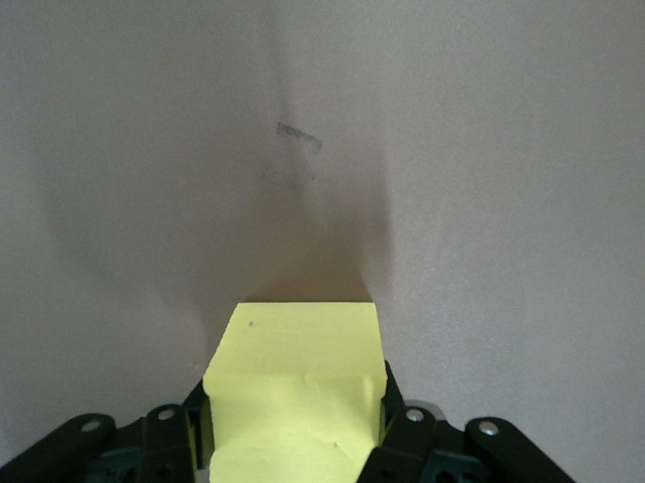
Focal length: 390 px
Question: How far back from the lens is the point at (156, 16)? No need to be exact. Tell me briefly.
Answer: The camera is 15 cm from the point at (156, 16).

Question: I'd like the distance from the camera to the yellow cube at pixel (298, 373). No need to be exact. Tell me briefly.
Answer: Approximately 12 cm.

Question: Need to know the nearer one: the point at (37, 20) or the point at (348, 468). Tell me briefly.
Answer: The point at (348, 468), by the look of it.

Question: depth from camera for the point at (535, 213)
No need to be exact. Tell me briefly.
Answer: Estimated at 17 cm.

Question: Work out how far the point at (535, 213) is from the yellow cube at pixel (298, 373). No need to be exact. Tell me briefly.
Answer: Just about 12 cm.

